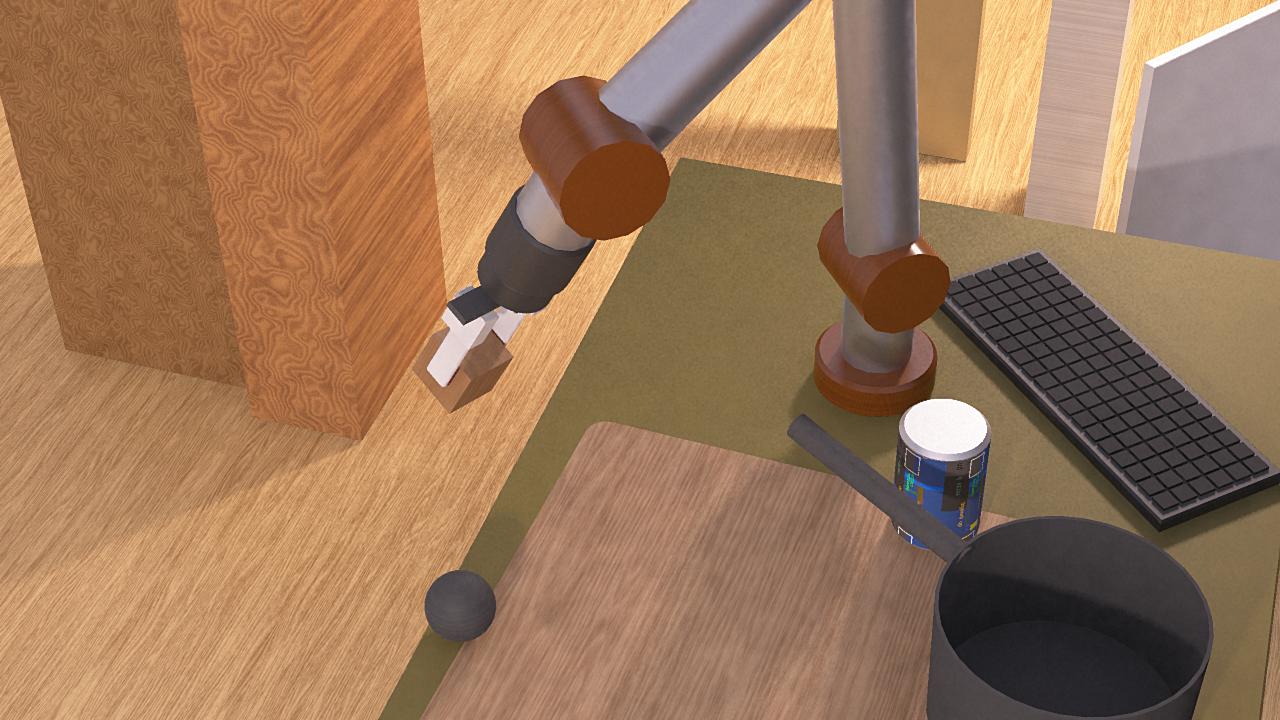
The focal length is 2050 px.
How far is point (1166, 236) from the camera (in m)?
2.346
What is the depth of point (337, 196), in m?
2.609
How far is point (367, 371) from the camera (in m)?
2.822
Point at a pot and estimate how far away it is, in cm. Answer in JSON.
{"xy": [1046, 612], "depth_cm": 162.3}
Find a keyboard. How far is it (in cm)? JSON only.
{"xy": [1106, 390], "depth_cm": 181.9}
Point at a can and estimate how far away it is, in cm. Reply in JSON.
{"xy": [943, 464], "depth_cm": 162.5}
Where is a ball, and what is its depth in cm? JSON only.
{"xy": [460, 606], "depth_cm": 158.8}
